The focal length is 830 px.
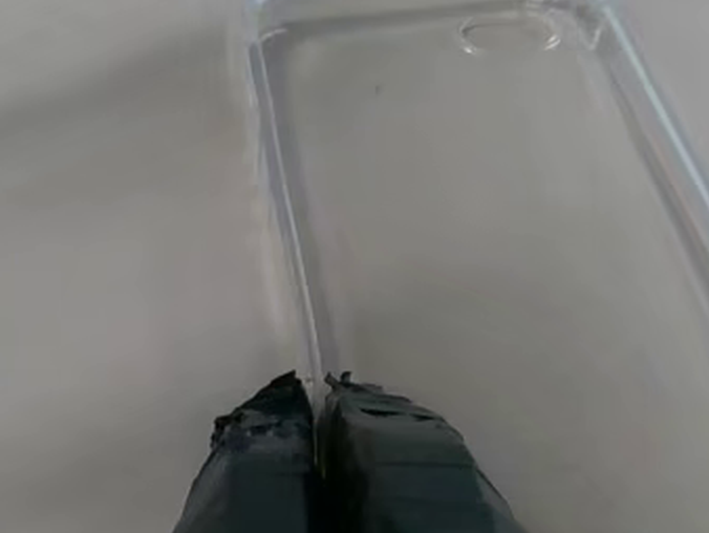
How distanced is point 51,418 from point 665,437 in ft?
0.237

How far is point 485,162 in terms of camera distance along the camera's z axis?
0.121 meters

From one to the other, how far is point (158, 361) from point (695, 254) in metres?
0.071

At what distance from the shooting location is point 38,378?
9.5cm

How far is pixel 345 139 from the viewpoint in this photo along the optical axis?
120mm

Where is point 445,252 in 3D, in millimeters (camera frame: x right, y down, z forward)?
(12, -2, 112)

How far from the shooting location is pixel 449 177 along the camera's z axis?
0.389 feet

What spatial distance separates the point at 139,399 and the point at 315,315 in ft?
0.080

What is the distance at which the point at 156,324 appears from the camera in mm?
101

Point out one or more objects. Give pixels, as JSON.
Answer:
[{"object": "clear plastic phone case", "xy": [525, 271]}]

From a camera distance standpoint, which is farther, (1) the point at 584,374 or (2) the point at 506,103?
(2) the point at 506,103

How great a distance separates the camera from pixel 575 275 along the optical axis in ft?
0.367

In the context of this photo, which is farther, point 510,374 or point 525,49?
point 525,49

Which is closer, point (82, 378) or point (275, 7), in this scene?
point (82, 378)

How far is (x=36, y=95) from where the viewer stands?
11.9 centimetres

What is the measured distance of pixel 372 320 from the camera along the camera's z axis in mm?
105

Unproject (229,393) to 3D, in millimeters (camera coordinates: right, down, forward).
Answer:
(-15, 15, 97)

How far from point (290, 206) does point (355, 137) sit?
0.59 inches
